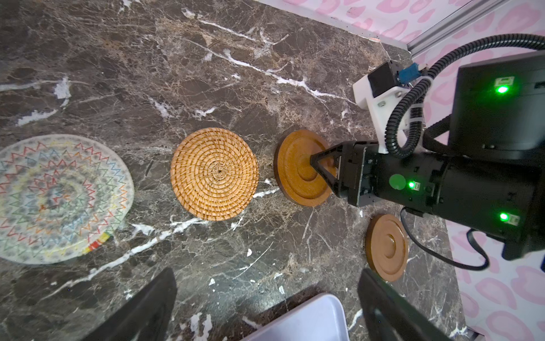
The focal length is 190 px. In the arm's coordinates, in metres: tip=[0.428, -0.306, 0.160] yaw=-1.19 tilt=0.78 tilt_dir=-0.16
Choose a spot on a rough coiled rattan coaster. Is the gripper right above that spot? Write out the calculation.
Rough coiled rattan coaster: pixel (214, 174)
Spot straight below the gripper: (206, 239)
Offset right in the image ≈ 0.006 m
Offset up in the image ≈ 0.071 m
Image right, in the arm's axes = (cos(yaw), sin(yaw)) = (cos(-1.19), sin(-1.19)) = (0.372, -0.928)
Image up, in the arm's axes = (-sin(yaw), cos(yaw)) = (0.928, 0.372)
Move = offset right × image right + offset up × image up = 0.006 × (0.372, -0.928) + 0.071 × (0.928, 0.372) = (0.068, 0.021) m
New position = tip + move = (0.428, -0.306) + (0.068, 0.021) = (0.496, -0.285) m
Distance to move = √(0.068² + 0.021²) = 0.071 m
Lined up (within 0.02 m)? 0.071 ≥ 0.02, so no
